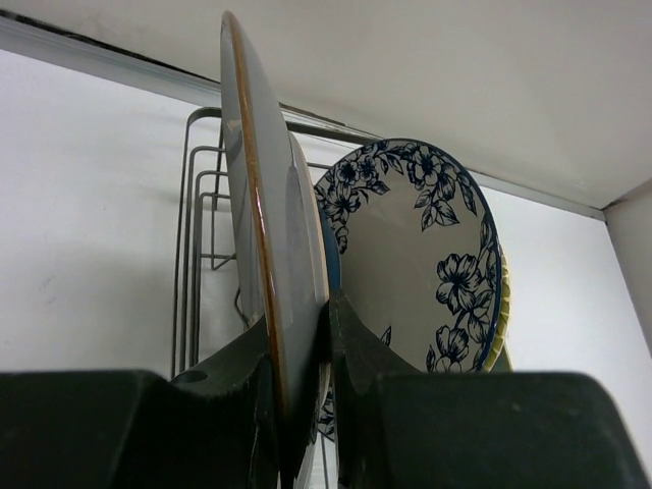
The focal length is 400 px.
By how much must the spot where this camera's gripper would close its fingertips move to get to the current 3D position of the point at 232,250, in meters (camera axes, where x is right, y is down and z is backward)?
(-0.085, -0.017, -0.233)

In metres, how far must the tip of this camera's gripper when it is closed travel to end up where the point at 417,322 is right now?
0.128

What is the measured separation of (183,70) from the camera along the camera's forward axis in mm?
447

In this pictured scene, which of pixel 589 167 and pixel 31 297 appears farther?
pixel 589 167

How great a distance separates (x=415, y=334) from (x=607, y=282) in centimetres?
50.6

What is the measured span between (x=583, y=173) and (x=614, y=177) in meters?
0.059

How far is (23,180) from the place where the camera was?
0.331 metres

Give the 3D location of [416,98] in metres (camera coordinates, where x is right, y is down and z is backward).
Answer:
(0.107, -0.182, -0.489)

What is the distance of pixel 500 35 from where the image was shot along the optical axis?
41.5 centimetres

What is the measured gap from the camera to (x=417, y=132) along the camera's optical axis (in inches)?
21.34

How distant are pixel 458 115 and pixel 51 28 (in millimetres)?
463

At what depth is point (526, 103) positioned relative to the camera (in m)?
0.499

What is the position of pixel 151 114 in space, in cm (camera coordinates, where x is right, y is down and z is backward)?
(-17.9, -13.5, -40.5)

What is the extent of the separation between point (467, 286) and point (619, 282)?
0.538 meters

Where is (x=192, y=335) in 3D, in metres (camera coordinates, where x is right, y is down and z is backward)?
(-0.113, 0.074, -0.335)

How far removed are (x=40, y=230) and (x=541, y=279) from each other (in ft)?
1.875

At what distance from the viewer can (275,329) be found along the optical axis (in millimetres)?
95

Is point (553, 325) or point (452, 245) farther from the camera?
point (553, 325)

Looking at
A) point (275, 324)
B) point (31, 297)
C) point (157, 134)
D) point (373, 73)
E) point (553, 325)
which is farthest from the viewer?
point (553, 325)

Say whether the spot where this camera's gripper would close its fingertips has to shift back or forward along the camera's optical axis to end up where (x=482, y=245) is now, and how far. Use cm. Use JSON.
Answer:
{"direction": "forward", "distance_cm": 7.4}

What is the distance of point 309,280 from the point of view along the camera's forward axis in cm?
12.3

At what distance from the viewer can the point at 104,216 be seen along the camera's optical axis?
1.136ft

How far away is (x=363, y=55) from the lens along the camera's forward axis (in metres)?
0.436

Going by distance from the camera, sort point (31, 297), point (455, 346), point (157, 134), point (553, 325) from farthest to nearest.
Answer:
point (553, 325), point (157, 134), point (31, 297), point (455, 346)

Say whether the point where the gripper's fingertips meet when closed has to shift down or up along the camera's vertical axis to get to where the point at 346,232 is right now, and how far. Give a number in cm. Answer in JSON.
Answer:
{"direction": "up", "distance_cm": 3.1}

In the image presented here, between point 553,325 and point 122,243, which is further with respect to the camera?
point 553,325

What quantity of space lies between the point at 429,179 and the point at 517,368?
31.0 centimetres
